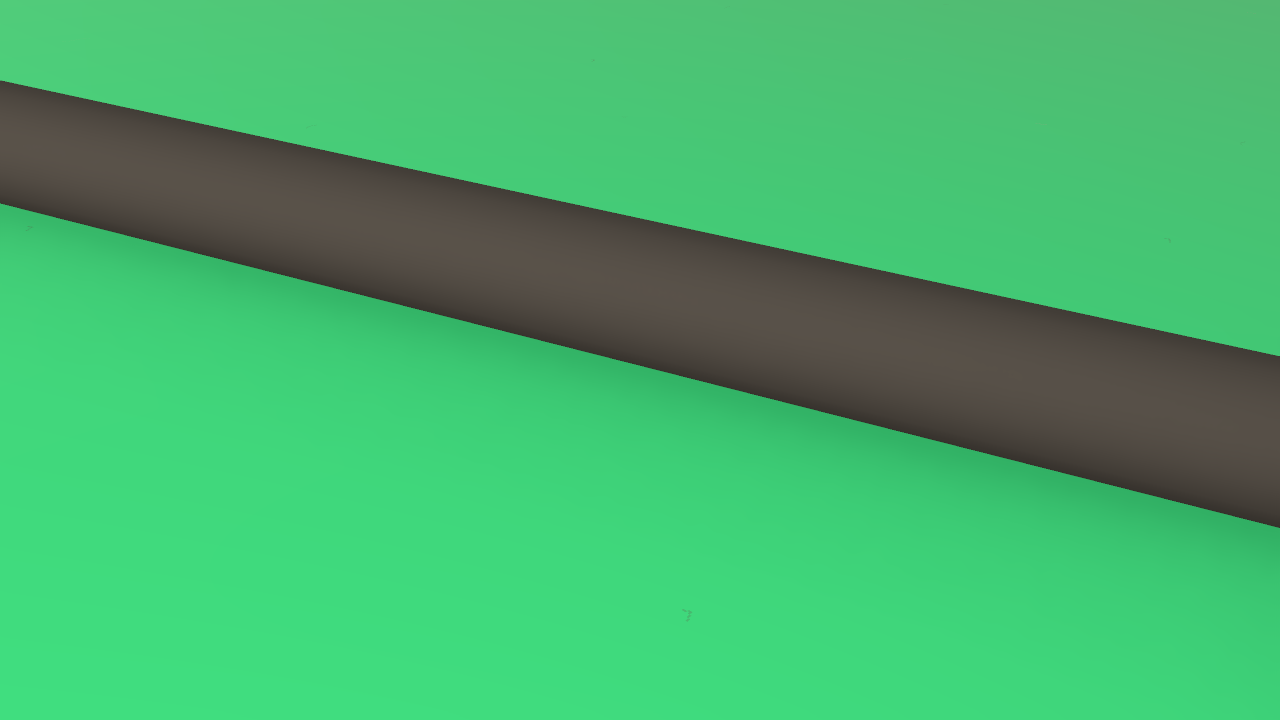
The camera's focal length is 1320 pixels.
### Estimate the distance from the camera to point (1068,522). Give it in centimetres. Answer in a sentence.
Point (1068,522) sits about 19.7 cm away.

### So how far is point (91,173) from point (959,458)? Give it in centimetres. Tell me briefly.
Roughly 16.7 cm.

### Find the real distance, not the image one, between point (1278,310) and point (978,310). Give it in centimetres. Tell me briefly.
9.8 cm or so.

### Estimate the camera's range to point (761,528). Give it in centimetres. Answer in a sentence.
It's about 19.2 cm away.

